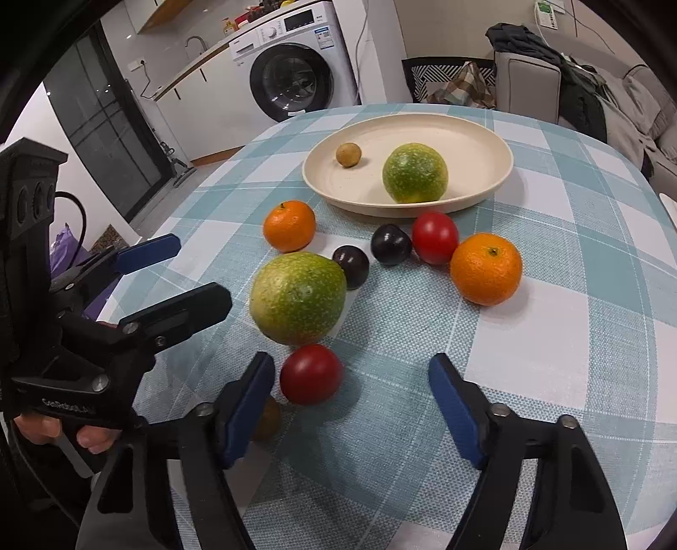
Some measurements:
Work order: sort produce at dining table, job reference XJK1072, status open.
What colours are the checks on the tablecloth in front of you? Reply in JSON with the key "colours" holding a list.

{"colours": ["blue", "white"]}

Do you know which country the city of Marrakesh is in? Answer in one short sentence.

Marrakesh is in Morocco.

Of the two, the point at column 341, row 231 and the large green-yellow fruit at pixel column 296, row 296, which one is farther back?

The point at column 341, row 231.

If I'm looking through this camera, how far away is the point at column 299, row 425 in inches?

About 4.8 inches.

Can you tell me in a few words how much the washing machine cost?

Can't tell from the photo.

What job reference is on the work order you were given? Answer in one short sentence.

The job reference is XJK1072.

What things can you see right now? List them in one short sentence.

I can see green, orange, red, dark and brown round fruits, a plate, a checked tablecloth, a washing machine, a sofa and black gripper parts.

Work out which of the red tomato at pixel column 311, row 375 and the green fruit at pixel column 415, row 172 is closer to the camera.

The red tomato.

